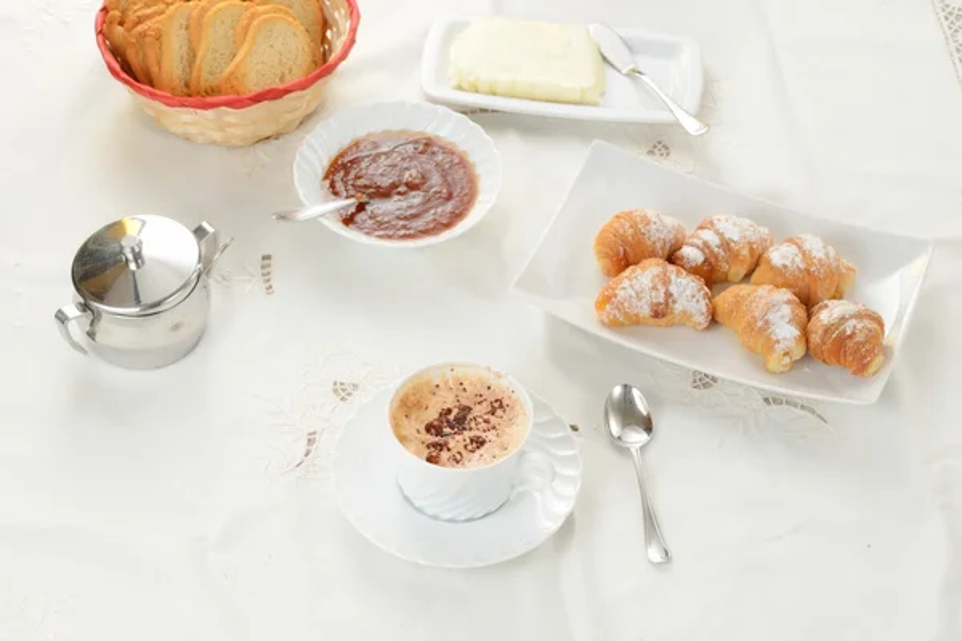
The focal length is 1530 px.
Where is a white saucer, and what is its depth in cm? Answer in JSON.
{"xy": [451, 539], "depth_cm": 85.0}
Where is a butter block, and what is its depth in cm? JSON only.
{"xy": [528, 61], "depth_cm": 110.5}
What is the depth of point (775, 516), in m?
0.894
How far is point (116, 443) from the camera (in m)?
0.900
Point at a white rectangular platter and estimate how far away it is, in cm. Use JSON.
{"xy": [714, 346], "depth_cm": 95.3}
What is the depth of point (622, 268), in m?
0.972
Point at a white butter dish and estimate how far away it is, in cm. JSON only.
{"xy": [616, 95], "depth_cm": 111.7}
